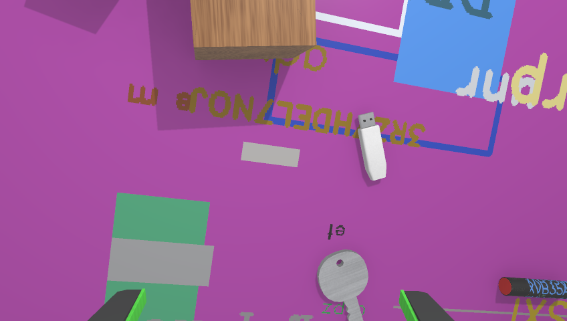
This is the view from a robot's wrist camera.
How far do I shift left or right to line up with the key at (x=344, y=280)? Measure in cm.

right 3.7

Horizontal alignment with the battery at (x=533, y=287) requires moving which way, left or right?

right

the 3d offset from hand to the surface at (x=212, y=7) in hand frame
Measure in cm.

left 2.2, up 8.0 and forward 6.1

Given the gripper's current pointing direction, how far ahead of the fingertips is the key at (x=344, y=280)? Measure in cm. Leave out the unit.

8.5

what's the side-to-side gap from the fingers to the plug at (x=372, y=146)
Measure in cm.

right 5.0

